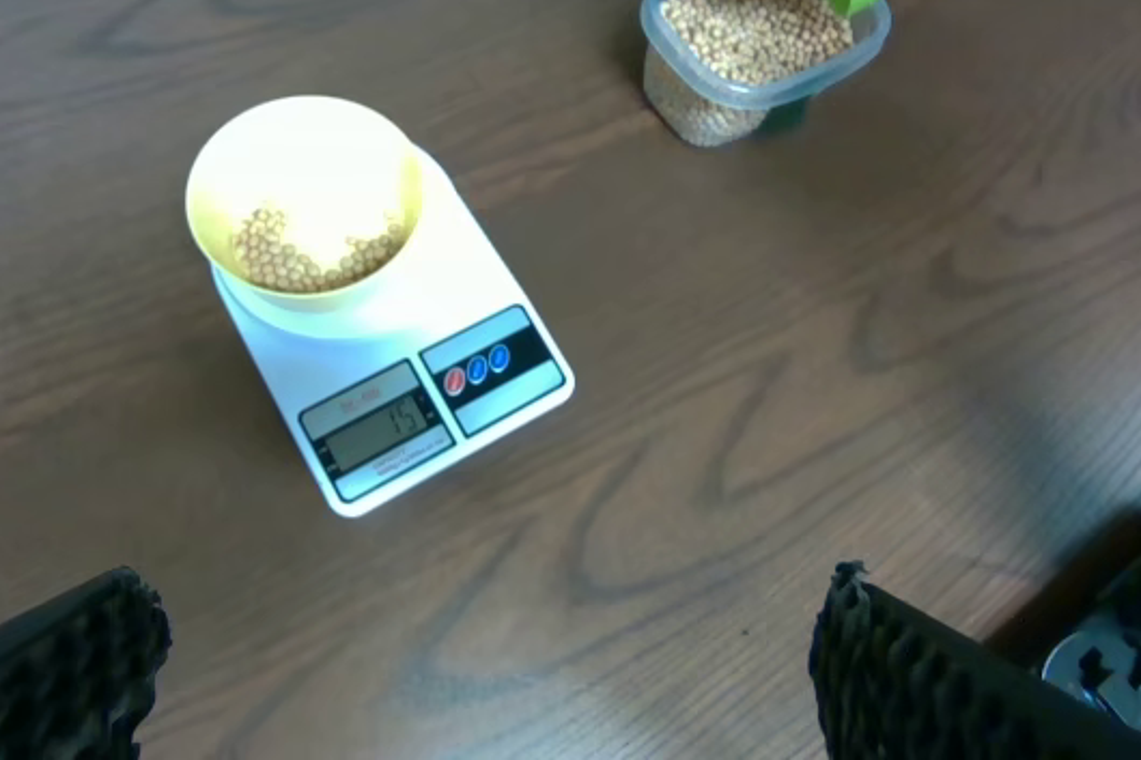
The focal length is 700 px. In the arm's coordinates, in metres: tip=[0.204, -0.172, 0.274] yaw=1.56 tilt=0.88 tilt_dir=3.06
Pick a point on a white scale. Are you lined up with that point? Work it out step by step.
White scale: pixel (407, 380)
Spot straight below the gripper: (438, 664)
Gap right in the picture ≈ -0.025 m
Gap up in the picture ≈ 0.144 m
Picture right, in the arm's axes = (cos(yaw), sin(yaw)) = (cos(1.56), sin(1.56)) = (0.011, 1.000)
Picture up, in the arm's axes = (-sin(yaw), cos(yaw)) = (-1.000, 0.011)
Move = gap right × picture right + gap up × picture up = -0.025 × (0.011, 1.000) + 0.144 × (-1.000, 0.011) = (-0.144, -0.023) m
Goal = tip + move = (0.204, -0.172) + (-0.144, -0.023) = (0.060, -0.195) m
Distance to move = √((-0.144)² + (-0.023)²) = 0.146 m
Lined up (within 0.02 m)? 0.146 ≥ 0.02, so no
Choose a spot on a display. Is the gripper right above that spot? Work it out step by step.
Display: pixel (392, 425)
Spot straight below the gripper: (438, 664)
Gap right in the picture ≈ -0.030 m
Gap up in the picture ≈ 0.118 m
Picture right, in the arm's axes = (cos(yaw), sin(yaw)) = (cos(1.56), sin(1.56)) = (0.011, 1.000)
Picture up, in the arm's axes = (-sin(yaw), cos(yaw)) = (-1.000, 0.011)
Move = gap right × picture right + gap up × picture up = -0.030 × (0.011, 1.000) + 0.118 × (-1.000, 0.011) = (-0.118, -0.029) m
Goal = tip + move = (0.204, -0.172) + (-0.118, -0.029) = (0.086, -0.201) m
Distance to move = √((-0.118)² + (-0.029)²) = 0.122 m
Lined up (within 0.02 m)? 0.122 ≥ 0.02, so no
